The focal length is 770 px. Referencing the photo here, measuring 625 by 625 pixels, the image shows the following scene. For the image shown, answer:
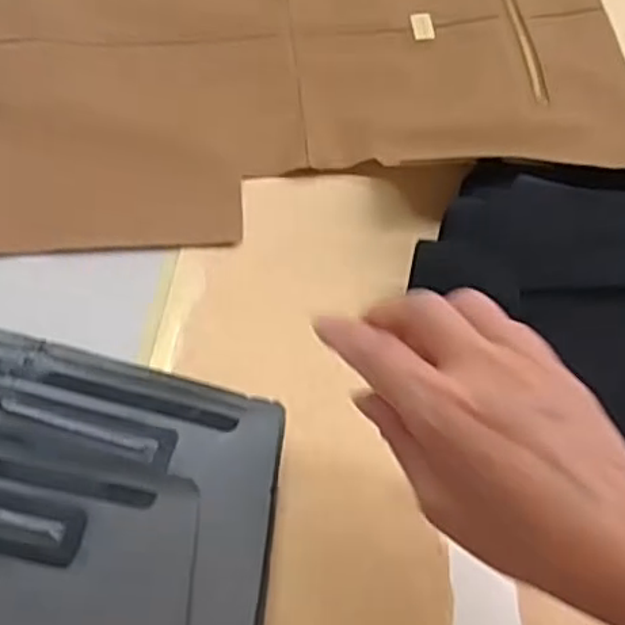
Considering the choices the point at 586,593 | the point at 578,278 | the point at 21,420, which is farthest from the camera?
the point at 578,278

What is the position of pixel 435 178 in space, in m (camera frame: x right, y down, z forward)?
(0.074, -0.081, 0.474)

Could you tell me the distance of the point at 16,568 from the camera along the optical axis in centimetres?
33.4

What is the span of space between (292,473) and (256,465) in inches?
0.74

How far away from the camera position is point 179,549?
0.349 metres

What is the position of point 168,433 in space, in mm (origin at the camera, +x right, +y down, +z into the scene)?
(-72, 60, 381)

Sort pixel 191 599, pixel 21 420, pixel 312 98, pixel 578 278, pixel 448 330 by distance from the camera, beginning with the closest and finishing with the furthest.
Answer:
pixel 448 330
pixel 191 599
pixel 21 420
pixel 578 278
pixel 312 98

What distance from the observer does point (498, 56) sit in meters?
0.542

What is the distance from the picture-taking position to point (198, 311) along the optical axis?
1.419 ft

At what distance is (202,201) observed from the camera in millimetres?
469

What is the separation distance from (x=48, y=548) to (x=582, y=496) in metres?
0.231

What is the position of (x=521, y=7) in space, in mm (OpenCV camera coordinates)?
(148, -216, 567)

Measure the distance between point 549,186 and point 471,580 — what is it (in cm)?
21.5

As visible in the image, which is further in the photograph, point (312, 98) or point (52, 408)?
point (312, 98)

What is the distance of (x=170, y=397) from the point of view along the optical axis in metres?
0.394

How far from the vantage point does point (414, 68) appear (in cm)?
53.9

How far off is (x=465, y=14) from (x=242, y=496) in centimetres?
39.1

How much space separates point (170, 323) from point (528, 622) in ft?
0.775

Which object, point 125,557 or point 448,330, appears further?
point 125,557

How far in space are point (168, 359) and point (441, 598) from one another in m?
0.184

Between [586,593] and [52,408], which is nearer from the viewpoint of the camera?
[586,593]

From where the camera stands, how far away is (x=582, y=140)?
50.6 centimetres

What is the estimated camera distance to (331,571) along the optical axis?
351 mm
